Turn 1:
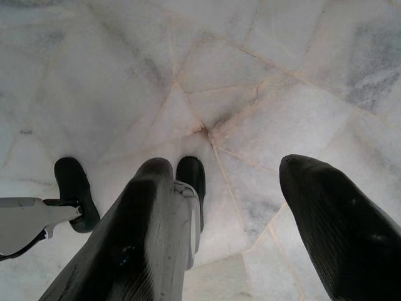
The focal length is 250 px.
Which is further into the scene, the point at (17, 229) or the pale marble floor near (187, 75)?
The pale marble floor near (187, 75)
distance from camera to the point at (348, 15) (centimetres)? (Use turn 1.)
60.7 centimeters
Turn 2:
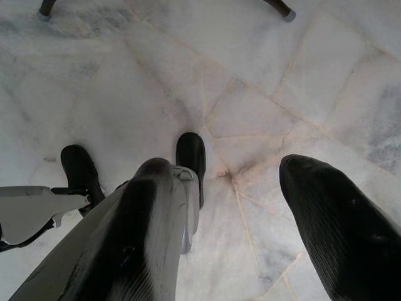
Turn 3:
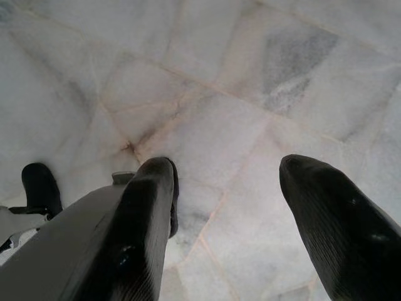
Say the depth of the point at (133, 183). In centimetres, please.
7.4 centimeters
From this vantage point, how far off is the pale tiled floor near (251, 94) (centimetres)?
64.2 centimeters
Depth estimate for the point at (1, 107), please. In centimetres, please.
64.5 centimeters
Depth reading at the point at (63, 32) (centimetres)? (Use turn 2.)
64.6 centimeters
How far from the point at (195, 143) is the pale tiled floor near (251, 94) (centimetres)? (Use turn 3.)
19.0 centimeters
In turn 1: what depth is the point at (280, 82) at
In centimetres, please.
61.6 centimeters
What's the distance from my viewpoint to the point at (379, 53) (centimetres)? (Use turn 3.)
64.6 centimeters
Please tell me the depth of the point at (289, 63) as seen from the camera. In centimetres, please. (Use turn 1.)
61.4 centimeters
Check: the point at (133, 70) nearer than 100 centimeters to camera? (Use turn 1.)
Yes
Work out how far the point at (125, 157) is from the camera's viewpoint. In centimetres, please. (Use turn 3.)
64.0 centimeters
